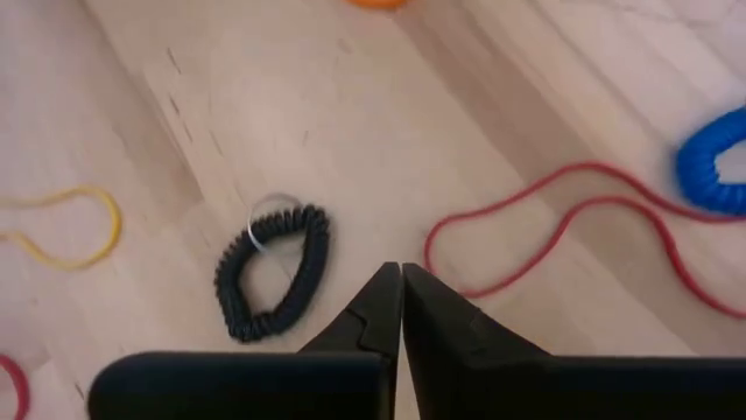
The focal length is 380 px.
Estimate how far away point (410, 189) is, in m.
0.151
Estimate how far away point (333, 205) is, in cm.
15.4
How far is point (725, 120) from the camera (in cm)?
13.4
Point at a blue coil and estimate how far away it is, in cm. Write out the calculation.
Position in the image: (711, 194)
Edges: (711, 123), (711, 210)
Span in pixels = 210 − 123 = 87 px
Physical span ≈ 3.2 cm
Distance = focal length × physical span ÷ span in pixels = 380 × 3.2 ÷ 87 = 14.0 cm
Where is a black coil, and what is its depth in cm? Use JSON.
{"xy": [250, 326], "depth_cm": 14.2}
